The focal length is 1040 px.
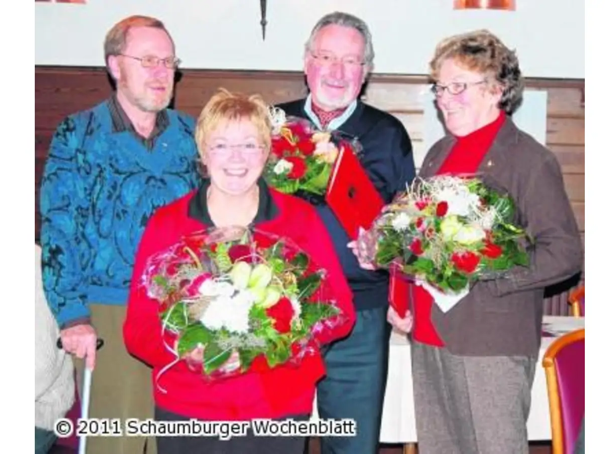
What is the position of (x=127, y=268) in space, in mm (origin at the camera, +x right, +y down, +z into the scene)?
(-536, 126, 3172)

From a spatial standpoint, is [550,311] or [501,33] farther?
[550,311]

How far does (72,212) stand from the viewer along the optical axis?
315cm

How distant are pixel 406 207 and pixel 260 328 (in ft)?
2.10

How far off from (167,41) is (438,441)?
1.50 metres

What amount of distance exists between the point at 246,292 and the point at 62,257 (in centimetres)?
71

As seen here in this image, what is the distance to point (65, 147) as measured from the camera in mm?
3161

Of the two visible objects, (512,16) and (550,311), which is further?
(550,311)

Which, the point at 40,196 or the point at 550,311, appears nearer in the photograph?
the point at 40,196

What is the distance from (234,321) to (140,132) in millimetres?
781

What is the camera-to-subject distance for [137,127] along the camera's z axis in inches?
126

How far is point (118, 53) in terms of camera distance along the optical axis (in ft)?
10.6

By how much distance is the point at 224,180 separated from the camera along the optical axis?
3.09 meters

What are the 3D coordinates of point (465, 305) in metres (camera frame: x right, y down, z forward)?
(0.49, 0.24, 3.12)

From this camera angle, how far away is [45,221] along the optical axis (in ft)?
10.4

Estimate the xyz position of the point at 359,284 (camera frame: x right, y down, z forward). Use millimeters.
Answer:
(183, 183, 3317)

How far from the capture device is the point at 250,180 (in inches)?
121

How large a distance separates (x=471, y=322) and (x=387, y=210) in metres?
0.42

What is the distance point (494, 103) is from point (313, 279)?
0.80 meters

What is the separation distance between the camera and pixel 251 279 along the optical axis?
278 centimetres

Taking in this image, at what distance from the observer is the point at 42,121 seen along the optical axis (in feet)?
10.6
